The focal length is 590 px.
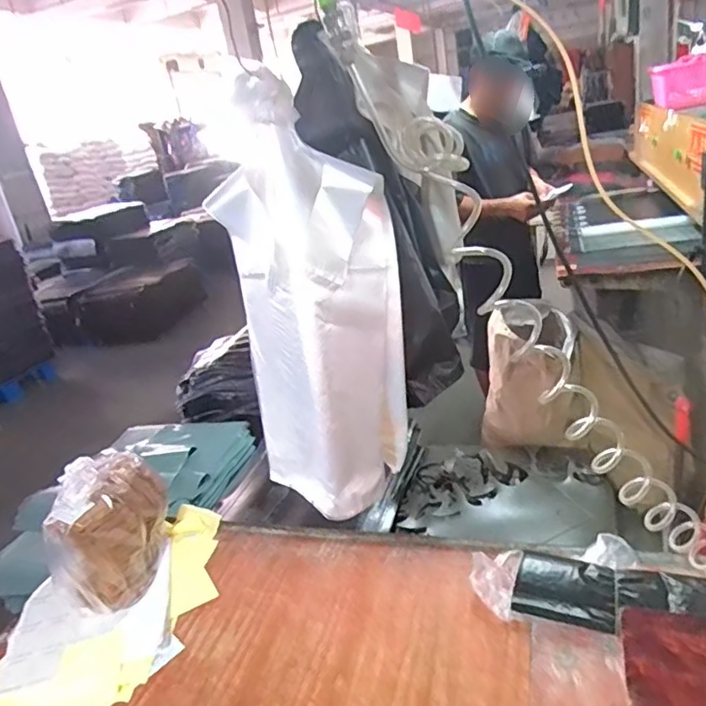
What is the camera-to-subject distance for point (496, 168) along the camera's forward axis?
83.76 inches

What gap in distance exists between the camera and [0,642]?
1061 mm

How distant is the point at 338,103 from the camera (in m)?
0.745

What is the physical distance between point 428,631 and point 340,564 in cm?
23.4

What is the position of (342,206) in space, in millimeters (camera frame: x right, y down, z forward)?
(-12, -172, 688)

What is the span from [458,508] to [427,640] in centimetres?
101.3

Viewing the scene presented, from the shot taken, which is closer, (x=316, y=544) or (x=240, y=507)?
(x=316, y=544)

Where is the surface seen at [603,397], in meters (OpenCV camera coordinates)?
(0.897, 0.161, 2.099)

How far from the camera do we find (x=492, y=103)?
2.255m

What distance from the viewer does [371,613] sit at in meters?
0.996

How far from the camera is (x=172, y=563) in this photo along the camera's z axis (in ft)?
3.817

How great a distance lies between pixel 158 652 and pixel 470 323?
162.7 centimetres

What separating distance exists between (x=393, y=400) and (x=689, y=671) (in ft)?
1.409

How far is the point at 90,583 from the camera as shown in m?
1.044

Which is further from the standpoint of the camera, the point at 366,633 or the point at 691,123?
the point at 691,123

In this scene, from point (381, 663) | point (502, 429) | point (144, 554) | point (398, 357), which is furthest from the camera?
point (502, 429)

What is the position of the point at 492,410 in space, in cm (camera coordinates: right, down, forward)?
(53.0, 21.8, 222.3)

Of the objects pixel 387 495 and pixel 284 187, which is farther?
pixel 387 495

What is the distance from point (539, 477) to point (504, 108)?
4.607ft

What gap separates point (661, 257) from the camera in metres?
1.770

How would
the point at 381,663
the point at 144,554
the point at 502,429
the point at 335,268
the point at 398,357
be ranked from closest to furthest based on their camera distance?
the point at 335,268, the point at 398,357, the point at 381,663, the point at 144,554, the point at 502,429

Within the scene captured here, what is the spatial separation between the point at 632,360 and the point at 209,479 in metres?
1.565

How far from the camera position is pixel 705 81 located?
7.406 feet
